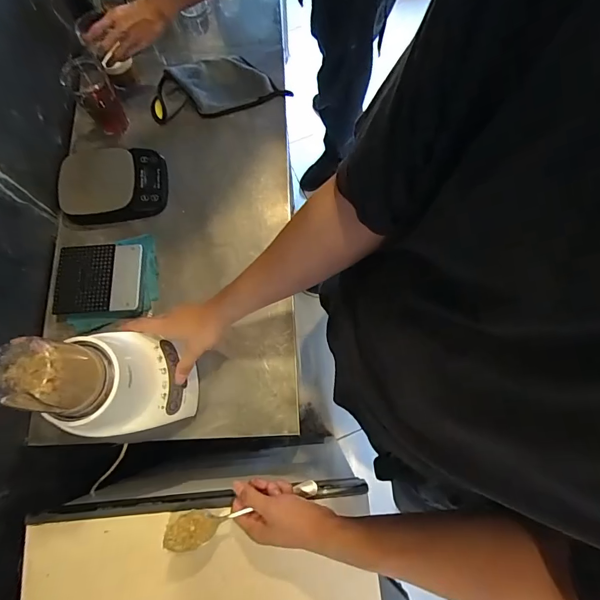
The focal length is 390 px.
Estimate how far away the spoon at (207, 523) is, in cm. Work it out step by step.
Opposite edges: (164, 533), (315, 494)
True span across the line of sight ≈ 20.7 cm
Apparent span = sqrt((315 - 164)^2 + (533 - 494)^2) = 156 px
Distance from the camera = focal length * true span / apparent span = 390 * 20.7 / 156 = 51.8 cm
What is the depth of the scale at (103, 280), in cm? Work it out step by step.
Opposite edges: (55, 280), (141, 280)
True span across the line of sight ≈ 15.4 cm
Apparent span = 141 - 55 = 86 px
Distance from the camera = focal length * true span / apparent span = 390 * 15.4 / 86 = 69.8 cm
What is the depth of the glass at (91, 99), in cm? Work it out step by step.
Opposite edges: (68, 60), (126, 129)
True span across the line of sight ≈ 17.8 cm
Apparent span = sqrt((126 - 68)^2 + (129 - 60)^2) = 90 px
Distance from the camera = focal length * true span / apparent span = 390 * 17.8 / 90 = 77.1 cm
